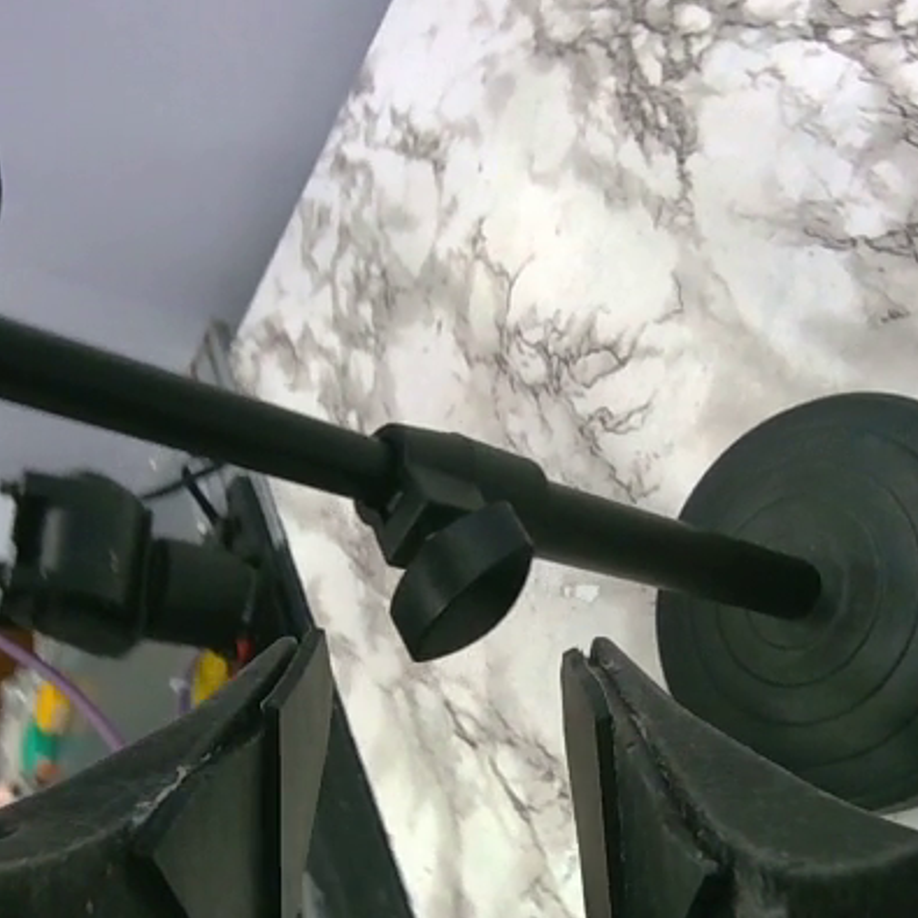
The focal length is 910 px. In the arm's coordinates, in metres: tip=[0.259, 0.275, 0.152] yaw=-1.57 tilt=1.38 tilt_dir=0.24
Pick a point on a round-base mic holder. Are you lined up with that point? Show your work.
Round-base mic holder: pixel (888, 693)
Going straight down, the gripper lands at: (450, 658)
Offset right in the image ≈ 0.010 m
Offset up in the image ≈ 0.010 m, after correcting for the viewing angle (in raw pixels, the point is below the landing spot)
Image right, in the arm's axes = (cos(yaw), sin(yaw)) = (cos(-1.57), sin(-1.57)) = (0.001, -1.000)
Image up, in the arm's axes = (-sin(yaw), cos(yaw)) = (1.000, 0.001)
Move = offset right × image right + offset up × image up = 0.010 × (0.001, -1.000) + 0.010 × (1.000, 0.001) = (0.010, -0.010) m
New position = tip + move = (0.259, 0.275) + (0.010, -0.010) = (0.269, 0.265) m
Length of the move = √(0.010² + (-0.010)²) = 0.014 m
Lined up (within 0.02 m)? 0.014 < 0.02, so yes
